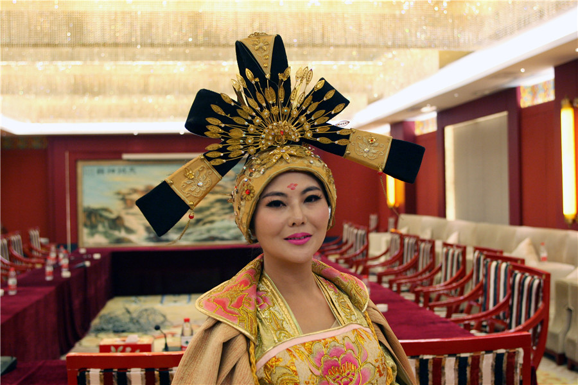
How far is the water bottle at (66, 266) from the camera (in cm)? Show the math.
Endpoints: (64, 251), (67, 277)
Physical size ≈ 29.7 cm
Size in pixels = √((67 - 64)² + (277 - 251)²) = 26 px
Focal length ≈ 540 px
Distance from the camera = focal length × physical size / size in pixels = 540 × 29.7 / 26 = 616.8 cm
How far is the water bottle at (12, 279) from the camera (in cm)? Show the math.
Endpoints: (12, 267), (12, 295)
Physical size ≈ 24.0 cm
Size in pixels = 295 - 267 = 28 px
Distance from the camera = focal length × physical size / size in pixels = 540 × 24.0 / 28 = 462.9 cm
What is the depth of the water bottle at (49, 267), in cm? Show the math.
Endpoints: (49, 257), (49, 280)
Physical size ≈ 24.3 cm
Size in pixels = 280 - 257 = 23 px
Distance from the camera = focal length × physical size / size in pixels = 540 × 24.3 / 23 = 570.5 cm
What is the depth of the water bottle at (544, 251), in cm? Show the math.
Endpoints: (542, 242), (544, 261)
Physical size ≈ 21.5 cm
Size in pixels = √((544 - 542)² + (261 - 242)²) = 19 px
Distance from the camera = focal length × physical size / size in pixels = 540 × 21.5 / 19 = 611.1 cm
